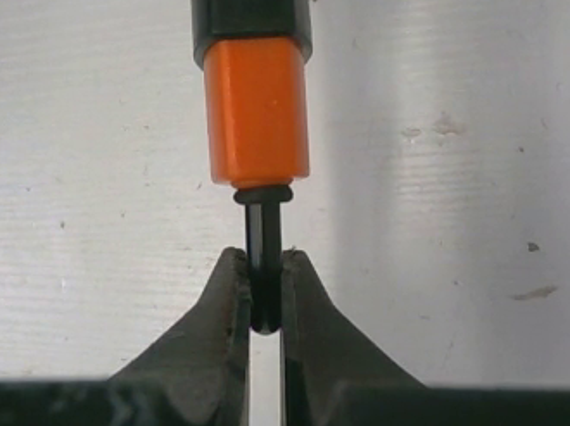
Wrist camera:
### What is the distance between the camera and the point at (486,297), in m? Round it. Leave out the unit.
0.25

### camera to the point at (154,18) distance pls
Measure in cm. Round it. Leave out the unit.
28

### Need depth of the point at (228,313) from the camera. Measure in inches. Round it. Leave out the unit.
4

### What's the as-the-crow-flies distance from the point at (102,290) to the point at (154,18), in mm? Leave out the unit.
118

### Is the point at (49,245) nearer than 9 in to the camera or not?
No

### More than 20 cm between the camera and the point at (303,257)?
No

